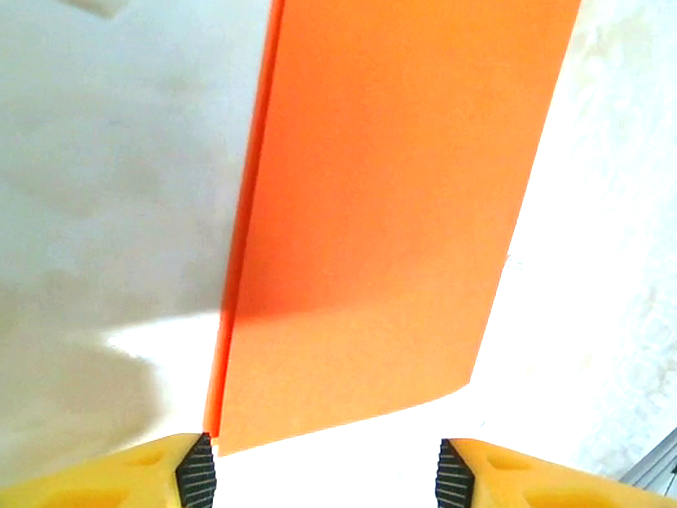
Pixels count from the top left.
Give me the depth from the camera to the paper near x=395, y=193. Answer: 12.1 cm.
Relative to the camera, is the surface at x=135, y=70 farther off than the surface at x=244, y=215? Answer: No.
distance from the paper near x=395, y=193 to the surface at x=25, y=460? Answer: Straight line: 9.1 cm.
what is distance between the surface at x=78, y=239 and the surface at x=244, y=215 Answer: The distance is about 3.0 cm.
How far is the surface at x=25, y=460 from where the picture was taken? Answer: Close to 8.2 cm.
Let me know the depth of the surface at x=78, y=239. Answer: Roughly 7.7 cm.
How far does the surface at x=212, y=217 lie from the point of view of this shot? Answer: About 9.1 cm.
